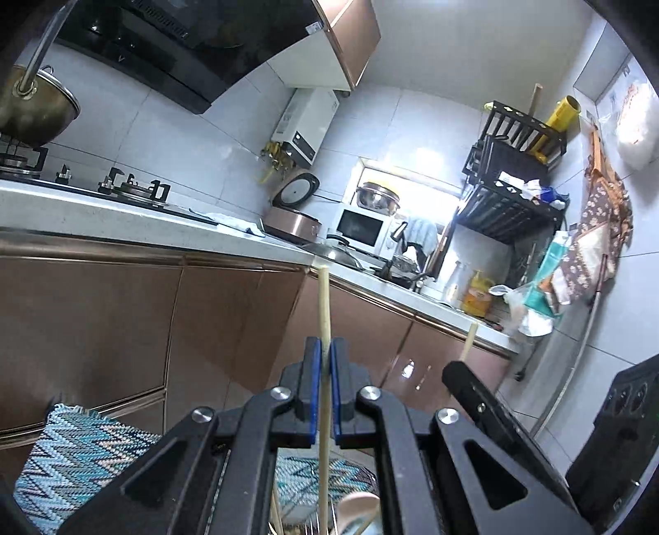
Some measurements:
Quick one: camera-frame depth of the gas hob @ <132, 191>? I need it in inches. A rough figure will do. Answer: 19
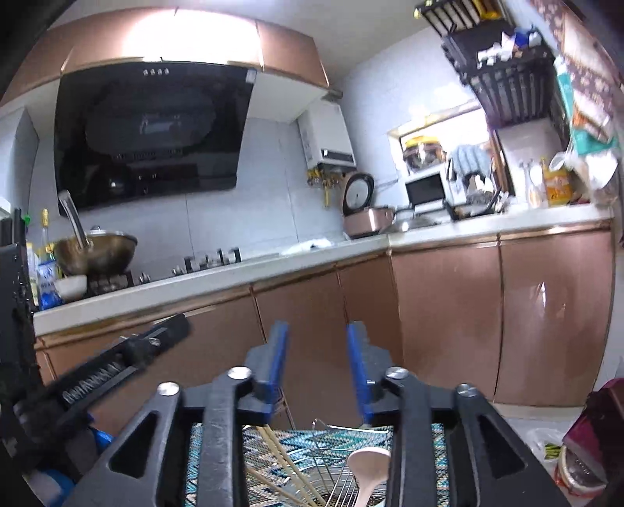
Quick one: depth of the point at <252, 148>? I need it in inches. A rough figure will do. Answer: 48
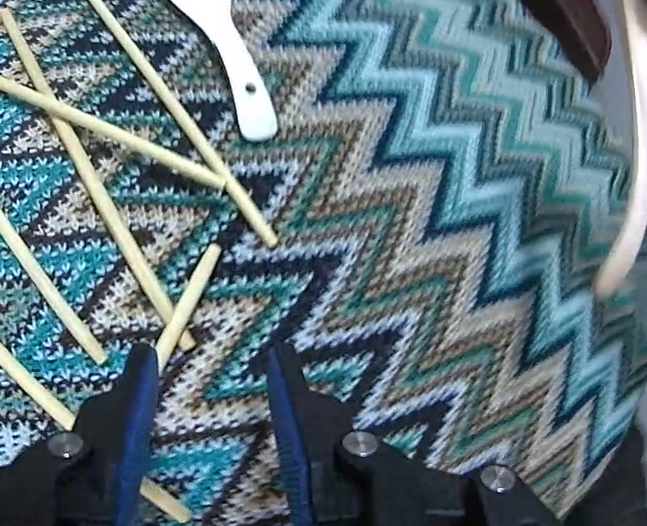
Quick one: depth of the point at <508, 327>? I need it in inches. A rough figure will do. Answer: 8
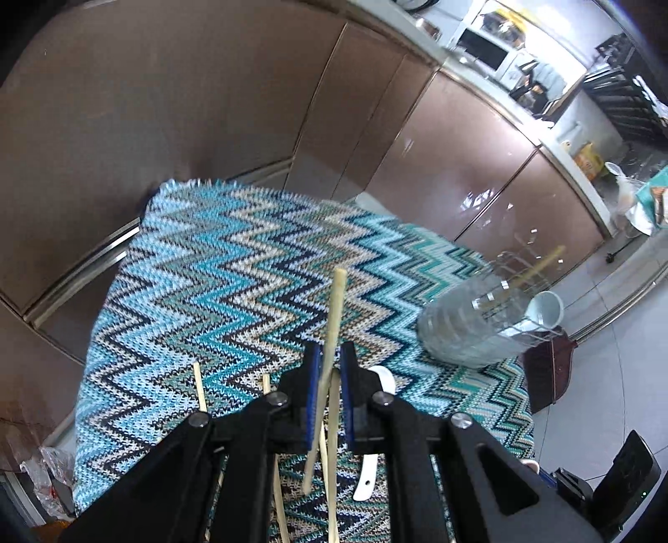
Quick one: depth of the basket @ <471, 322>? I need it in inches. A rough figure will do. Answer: 9
